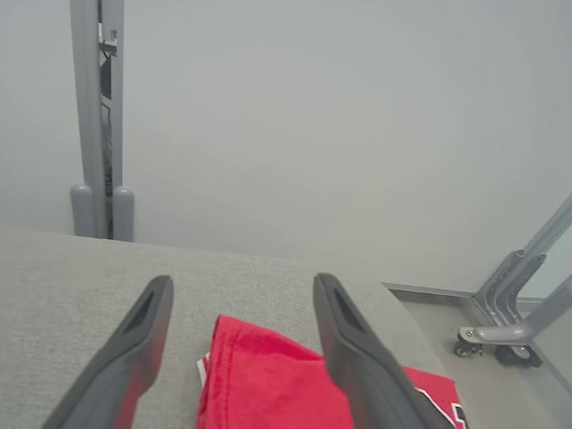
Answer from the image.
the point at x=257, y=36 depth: 0.56 meters
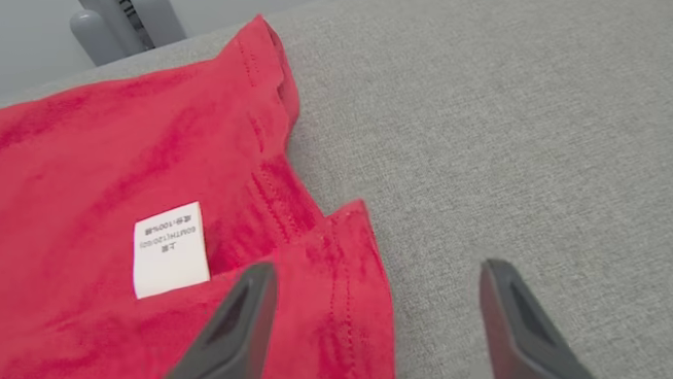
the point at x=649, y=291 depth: 0.17 meters
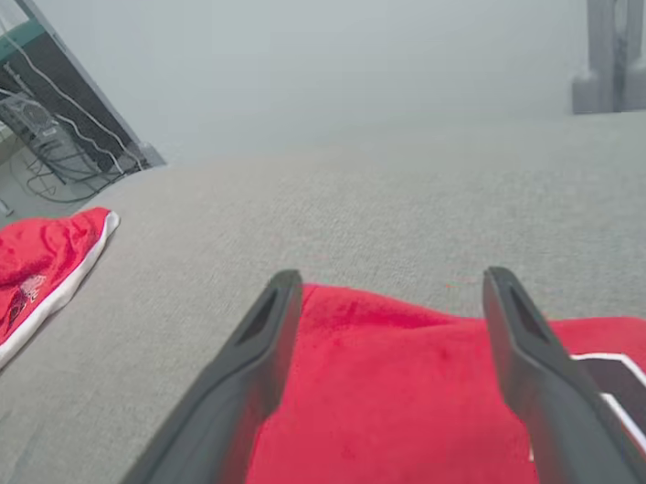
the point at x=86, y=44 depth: 0.97 meters
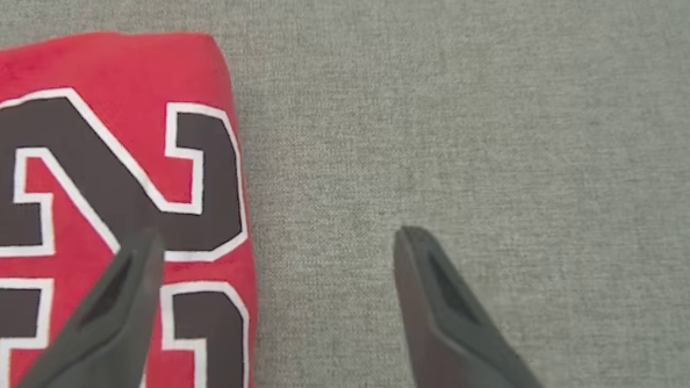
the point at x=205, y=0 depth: 0.20 meters
